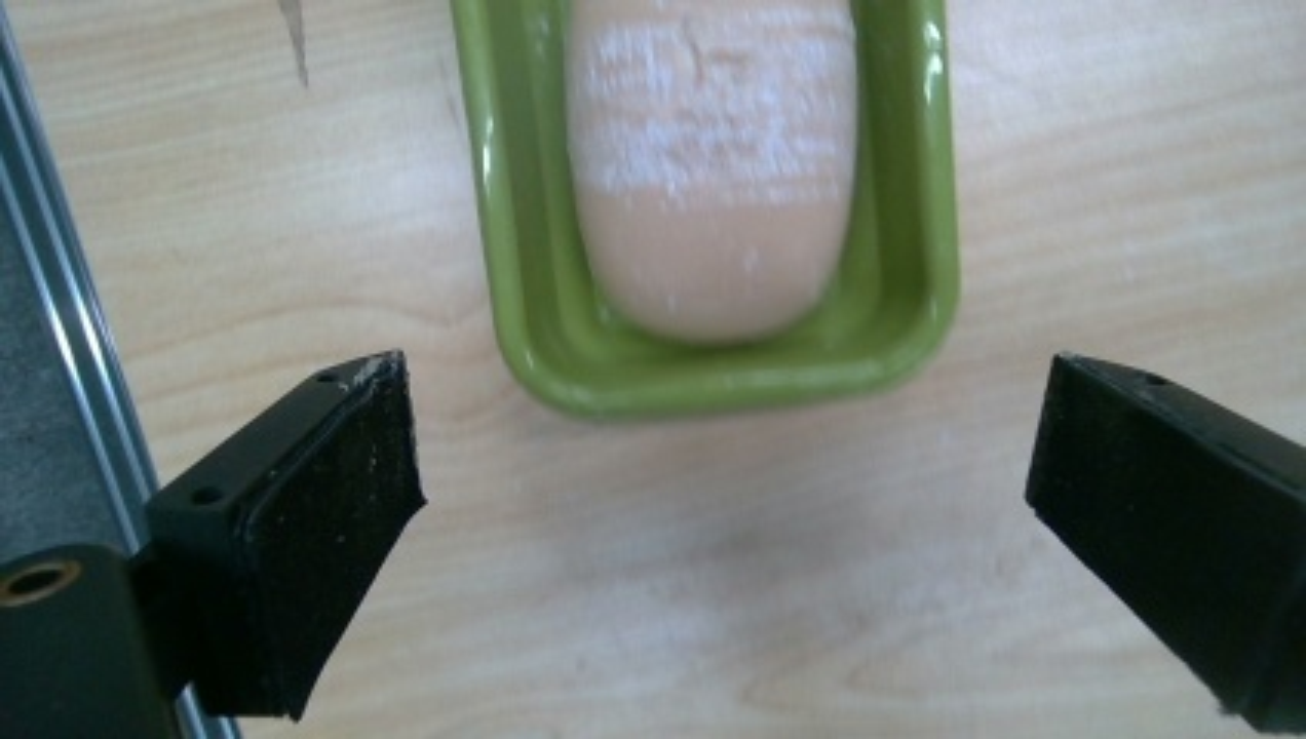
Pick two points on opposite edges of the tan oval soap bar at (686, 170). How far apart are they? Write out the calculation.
Real span ≈ 5.3 cm
Endpoints: (574, 170), (851, 170)
Apparent span = 851 - 574 = 277 px
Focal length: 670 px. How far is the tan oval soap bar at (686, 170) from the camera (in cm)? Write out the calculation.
Depth = focal length * real span / apparent span = 670 * 5.3 / 277 = 12.8 cm
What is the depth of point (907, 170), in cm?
13.4
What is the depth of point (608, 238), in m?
0.130
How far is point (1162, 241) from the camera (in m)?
0.158
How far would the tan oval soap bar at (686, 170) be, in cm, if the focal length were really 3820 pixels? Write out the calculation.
Depth = focal length * real span / apparent span = 3820 * 5.3 / 277 = 73.1 cm
